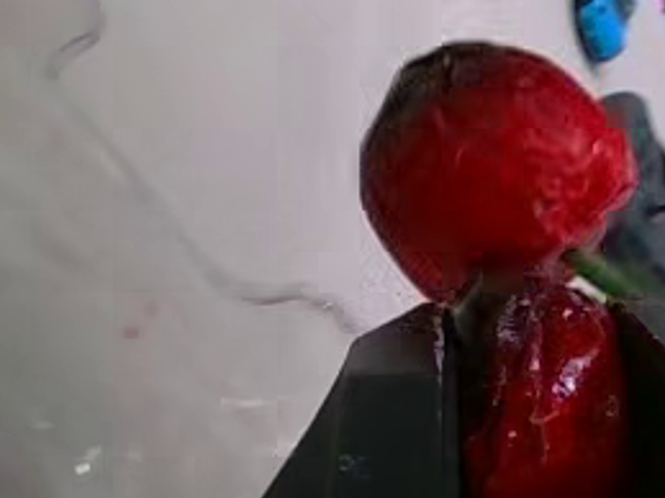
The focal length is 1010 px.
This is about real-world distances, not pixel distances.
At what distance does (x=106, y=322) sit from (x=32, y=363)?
0.023m

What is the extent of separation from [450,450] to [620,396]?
0.072ft

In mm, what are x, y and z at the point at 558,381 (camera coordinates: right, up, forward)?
(19, -11, 84)

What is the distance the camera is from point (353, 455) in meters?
0.071

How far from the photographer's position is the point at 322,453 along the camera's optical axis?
0.241 ft

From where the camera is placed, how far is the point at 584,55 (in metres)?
0.589

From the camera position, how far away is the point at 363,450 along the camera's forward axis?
72mm

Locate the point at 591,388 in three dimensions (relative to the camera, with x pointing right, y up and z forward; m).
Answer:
(0.022, -0.012, 0.085)

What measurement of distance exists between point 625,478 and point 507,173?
2.9 centimetres

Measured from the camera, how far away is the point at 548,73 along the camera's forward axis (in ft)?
0.314

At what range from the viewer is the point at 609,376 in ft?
0.282

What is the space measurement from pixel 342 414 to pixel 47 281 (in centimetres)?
14.8

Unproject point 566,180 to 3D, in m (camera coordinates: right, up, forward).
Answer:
(0.021, 0.006, 0.092)

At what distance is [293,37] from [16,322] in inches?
5.57

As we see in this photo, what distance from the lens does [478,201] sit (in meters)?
0.091

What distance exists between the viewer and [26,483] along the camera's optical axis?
19.6cm

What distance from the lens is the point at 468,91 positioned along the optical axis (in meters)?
0.093
